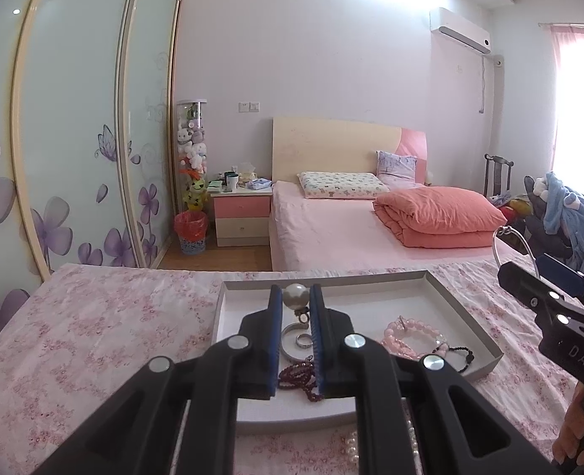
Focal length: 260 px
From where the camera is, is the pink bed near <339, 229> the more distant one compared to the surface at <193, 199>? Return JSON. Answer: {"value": false}
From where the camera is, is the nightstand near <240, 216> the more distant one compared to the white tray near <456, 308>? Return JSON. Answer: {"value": true}
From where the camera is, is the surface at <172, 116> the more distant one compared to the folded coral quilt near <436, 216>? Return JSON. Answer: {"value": true}
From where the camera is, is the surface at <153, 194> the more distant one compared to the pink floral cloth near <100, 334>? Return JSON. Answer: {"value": true}
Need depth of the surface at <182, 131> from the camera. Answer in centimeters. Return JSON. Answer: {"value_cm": 176.1}
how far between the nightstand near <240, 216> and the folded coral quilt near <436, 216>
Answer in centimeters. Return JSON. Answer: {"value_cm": 137.7}
